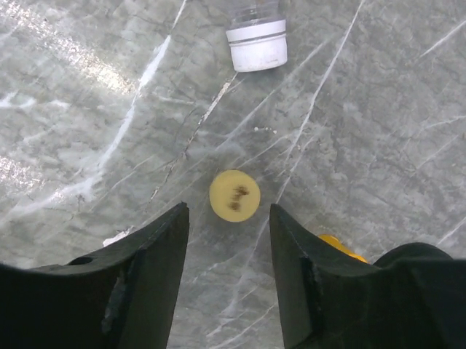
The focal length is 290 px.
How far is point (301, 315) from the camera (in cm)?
6.8
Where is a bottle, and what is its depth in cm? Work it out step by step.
Pixel: (256, 30)
Endpoints: (227, 37), (284, 30)
Span in the image = sqrt((284 - 227)**2 + (37 - 30)**2) = 57 px
Real span ~ 2.9 cm
Distance = focal length * real span / span in the image = 290 * 2.9 / 57 = 14.8 cm
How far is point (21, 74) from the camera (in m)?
0.142
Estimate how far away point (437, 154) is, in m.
0.227
